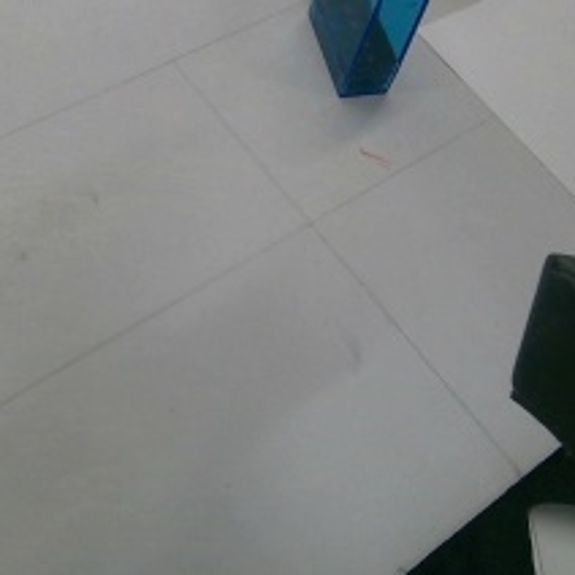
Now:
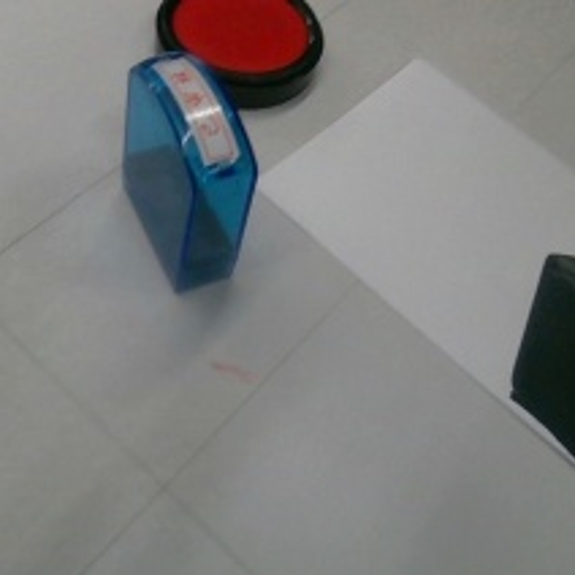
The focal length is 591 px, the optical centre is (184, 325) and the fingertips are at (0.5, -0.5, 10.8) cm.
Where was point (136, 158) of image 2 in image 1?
out of view
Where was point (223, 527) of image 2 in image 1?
[352, 258]
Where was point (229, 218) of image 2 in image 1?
[397, 34]
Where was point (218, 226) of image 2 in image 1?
[386, 40]
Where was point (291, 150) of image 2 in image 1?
[454, 11]
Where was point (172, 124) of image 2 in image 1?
out of view
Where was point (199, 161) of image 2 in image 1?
out of view
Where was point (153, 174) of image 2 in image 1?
[335, 4]
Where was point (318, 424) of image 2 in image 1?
[440, 207]
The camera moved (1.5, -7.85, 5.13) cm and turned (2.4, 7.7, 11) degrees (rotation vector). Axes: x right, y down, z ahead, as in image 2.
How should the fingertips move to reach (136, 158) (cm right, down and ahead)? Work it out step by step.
In image 1: out of view, so can't triangulate
Estimated depth ~ 18.5 cm
Right of the camera = (x - centre x) * depth / focal length = (136 - 184) * 18.5 / 591 = -1.5 cm
Down from the camera = (y - centre y) * depth / focal length = (158 - 325) * 18.5 / 591 = -5.2 cm
From the fingertips = (right, down, depth) - fingertips = (-1.5, -5.2, 18.5) - (0.5, -0.5, 10.8) = (-2.0, -4.7, 7.7) cm
Would the fingertips close on that exact spot? no
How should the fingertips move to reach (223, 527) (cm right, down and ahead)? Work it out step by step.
In image 1: (352, 258)
Lens distortion: small
Corrected for the turn = (352, 258) rotated by (-2.4, -7.7, -11) degrees = (256, 262)
Parallax in y = 262 - 527 = -265 px
Pixels from centre = 262 - 325 = -63 px
Depth = (focal length * move down - pixels from centre * move ahead) / parallax = (591 * (-7.85) - (-63) * 5.13) / (-265) = (-4639.35 - (-323.19)) / (-265) = -4316.16 / (-265) = 16.3 cm
Right of the camera = (x - centre x) * depth / focal length = (223 - 184) * 16.3 / 591 = 1.1 cm
Down from the camera = (y - centre y) * depth / focal length = (527 - 325) * 16.3 / 591 = 5.6 cm
From the fingertips = (right, down, depth) - fingertips = (1.1, 5.6, 16.3) - (0.5, -0.5, 10.8) = (0.6, 6.1, 5.5) cm
Would the fingertips close on that exact spot? no
